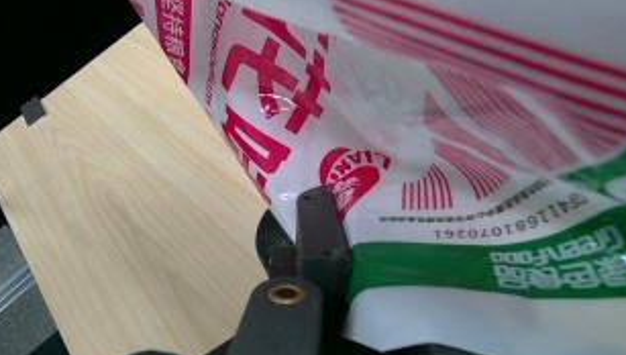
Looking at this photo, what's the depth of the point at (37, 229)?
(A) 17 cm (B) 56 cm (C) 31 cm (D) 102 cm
C
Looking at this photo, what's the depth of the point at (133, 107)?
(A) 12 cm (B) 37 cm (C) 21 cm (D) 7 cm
B
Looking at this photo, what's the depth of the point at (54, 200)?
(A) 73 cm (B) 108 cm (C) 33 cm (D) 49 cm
C
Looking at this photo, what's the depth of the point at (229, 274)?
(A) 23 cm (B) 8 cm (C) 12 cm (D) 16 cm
A
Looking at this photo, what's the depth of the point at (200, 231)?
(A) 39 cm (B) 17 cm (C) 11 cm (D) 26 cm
D
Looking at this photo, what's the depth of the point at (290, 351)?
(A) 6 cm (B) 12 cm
A
